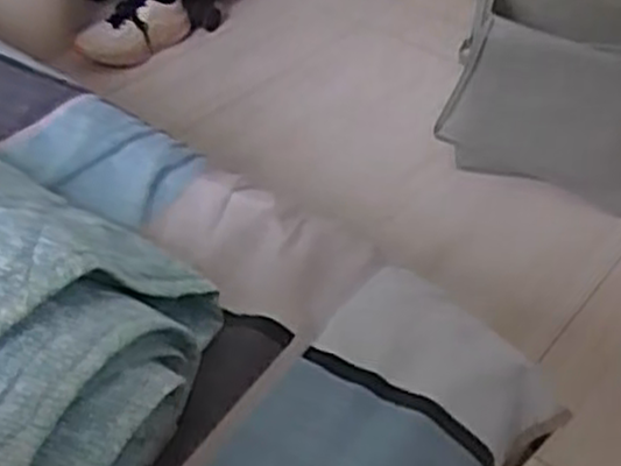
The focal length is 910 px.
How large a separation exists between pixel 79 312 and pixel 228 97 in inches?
49.26

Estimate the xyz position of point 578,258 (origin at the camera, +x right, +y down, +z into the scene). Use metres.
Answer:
(0.423, 0.040, 1.423)

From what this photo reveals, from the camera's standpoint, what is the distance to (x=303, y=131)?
1.749 m

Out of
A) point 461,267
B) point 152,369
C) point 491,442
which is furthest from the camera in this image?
point 461,267

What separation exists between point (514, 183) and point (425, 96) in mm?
261

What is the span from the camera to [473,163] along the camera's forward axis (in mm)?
1628

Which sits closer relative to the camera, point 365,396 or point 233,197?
point 365,396

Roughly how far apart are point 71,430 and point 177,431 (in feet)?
0.317

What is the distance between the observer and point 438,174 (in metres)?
1.656

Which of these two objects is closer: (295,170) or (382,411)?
(382,411)

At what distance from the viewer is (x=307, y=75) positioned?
1.842 metres

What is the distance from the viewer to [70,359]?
556 mm

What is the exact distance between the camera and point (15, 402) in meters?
0.543

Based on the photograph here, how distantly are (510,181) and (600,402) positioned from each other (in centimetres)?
47.7

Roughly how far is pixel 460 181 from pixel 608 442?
573 millimetres

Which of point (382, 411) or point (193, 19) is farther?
point (193, 19)

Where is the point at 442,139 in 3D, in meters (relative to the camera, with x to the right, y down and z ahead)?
(0.232, -0.165, 1.595)

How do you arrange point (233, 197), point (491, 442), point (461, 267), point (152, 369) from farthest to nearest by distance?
point (461, 267)
point (233, 197)
point (491, 442)
point (152, 369)

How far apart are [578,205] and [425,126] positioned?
31.5 cm

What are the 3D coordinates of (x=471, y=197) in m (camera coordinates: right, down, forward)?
(0.286, -0.063, 1.609)

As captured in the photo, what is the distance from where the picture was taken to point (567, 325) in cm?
138.0

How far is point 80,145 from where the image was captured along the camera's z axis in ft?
2.932

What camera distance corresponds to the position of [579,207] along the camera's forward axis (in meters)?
1.565
